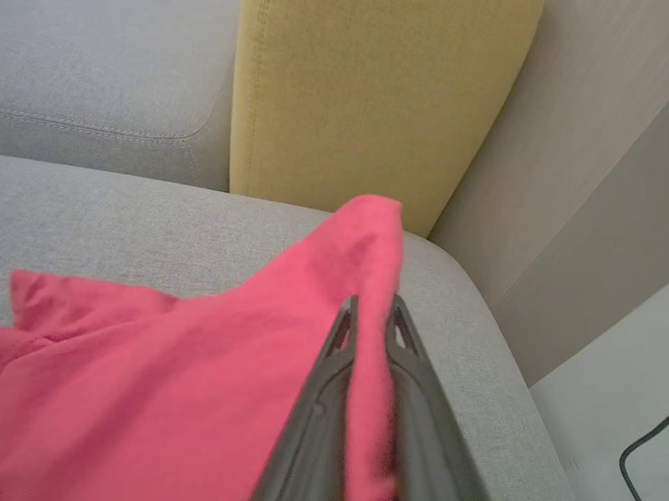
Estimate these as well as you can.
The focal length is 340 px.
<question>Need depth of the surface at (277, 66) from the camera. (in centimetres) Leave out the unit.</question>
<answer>36.6</answer>
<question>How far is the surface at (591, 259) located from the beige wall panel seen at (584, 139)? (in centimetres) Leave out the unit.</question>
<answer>13.3</answer>
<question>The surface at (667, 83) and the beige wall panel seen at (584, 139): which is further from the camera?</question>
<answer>beige wall panel seen at (584, 139)</answer>
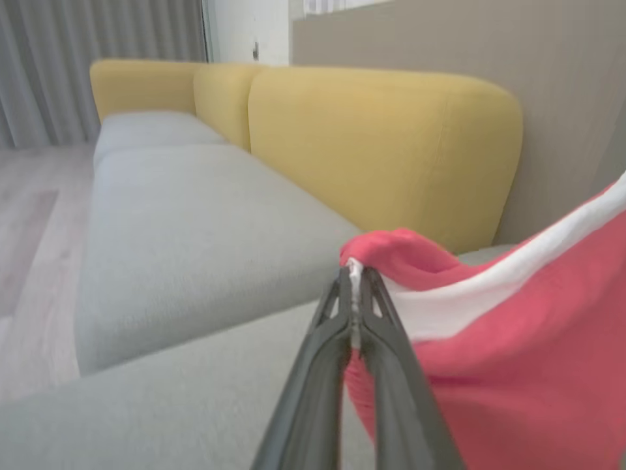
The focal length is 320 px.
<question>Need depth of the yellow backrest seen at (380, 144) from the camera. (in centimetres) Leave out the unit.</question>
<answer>70.9</answer>
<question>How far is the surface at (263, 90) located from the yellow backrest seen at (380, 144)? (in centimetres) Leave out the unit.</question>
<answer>77.2</answer>
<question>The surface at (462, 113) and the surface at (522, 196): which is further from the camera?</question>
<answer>surface at (522, 196)</answer>
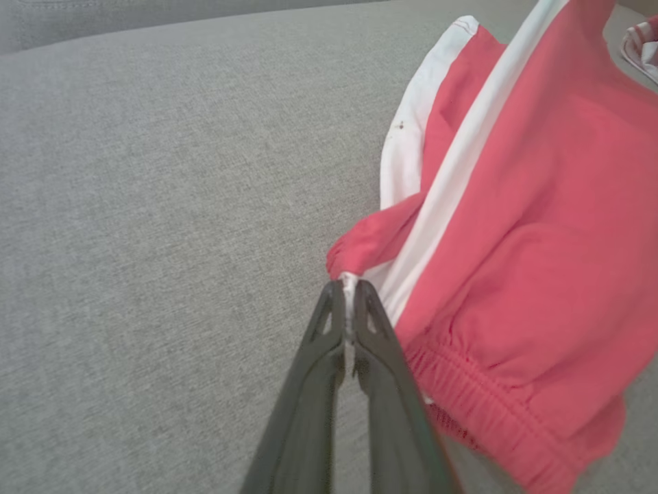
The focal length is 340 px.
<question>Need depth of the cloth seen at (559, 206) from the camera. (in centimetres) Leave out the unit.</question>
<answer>14.7</answer>
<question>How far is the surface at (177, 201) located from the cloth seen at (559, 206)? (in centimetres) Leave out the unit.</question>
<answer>17.7</answer>
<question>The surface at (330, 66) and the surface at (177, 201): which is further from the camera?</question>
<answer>surface at (330, 66)</answer>
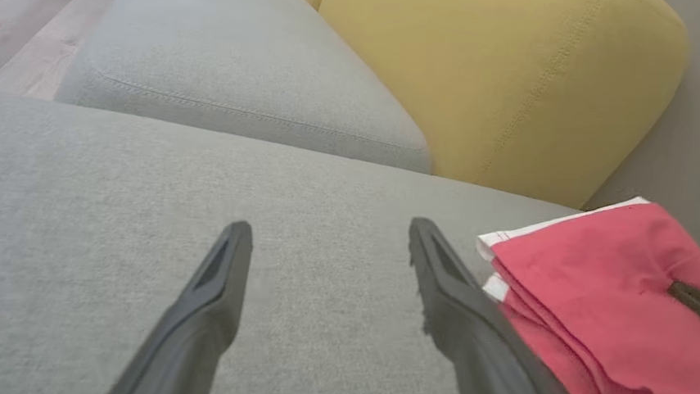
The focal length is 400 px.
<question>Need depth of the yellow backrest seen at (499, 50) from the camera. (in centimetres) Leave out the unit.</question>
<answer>66.0</answer>
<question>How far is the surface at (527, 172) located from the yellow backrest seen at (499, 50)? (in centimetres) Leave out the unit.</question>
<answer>20.5</answer>
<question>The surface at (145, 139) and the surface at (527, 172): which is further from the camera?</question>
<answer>surface at (527, 172)</answer>
